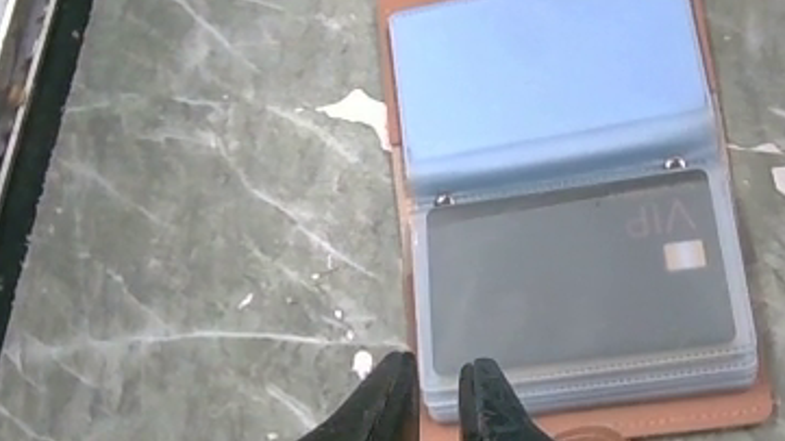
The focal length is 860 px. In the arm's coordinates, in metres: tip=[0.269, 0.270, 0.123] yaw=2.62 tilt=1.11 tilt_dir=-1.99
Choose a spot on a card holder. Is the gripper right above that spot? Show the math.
Card holder: pixel (572, 253)
Spot straight below the gripper: (534, 405)
Error right in the picture ≈ 0.014 m
Error up in the picture ≈ 0.044 m
Picture right, in the arm's axes = (cos(yaw), sin(yaw)) = (cos(2.62), sin(2.62)) = (-0.867, 0.498)
Picture up, in the arm's axes = (-sin(yaw), cos(yaw)) = (-0.498, -0.867)
Move = error right · picture right + error up · picture up = 0.014 · (-0.867, 0.498) + 0.044 · (-0.498, -0.867) = (-0.034, -0.031) m
New position = tip + move = (0.269, 0.270) + (-0.034, -0.031) = (0.235, 0.239) m
Distance to move = √((-0.034)² + (-0.031)²) = 0.046 m
Lined up (within 0.02 m)? 0.046 ≥ 0.02, so no
